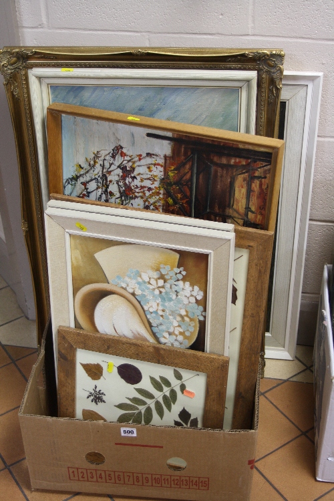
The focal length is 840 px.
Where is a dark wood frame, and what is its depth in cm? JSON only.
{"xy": [252, 320], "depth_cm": 159.3}
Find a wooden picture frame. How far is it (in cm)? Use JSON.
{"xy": [174, 163], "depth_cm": 156.3}
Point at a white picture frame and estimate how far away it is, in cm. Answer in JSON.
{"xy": [293, 210], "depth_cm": 174.5}
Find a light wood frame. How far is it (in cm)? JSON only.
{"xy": [163, 127], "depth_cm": 152.0}
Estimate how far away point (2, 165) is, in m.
1.828
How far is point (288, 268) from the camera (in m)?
1.813
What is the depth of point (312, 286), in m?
1.895
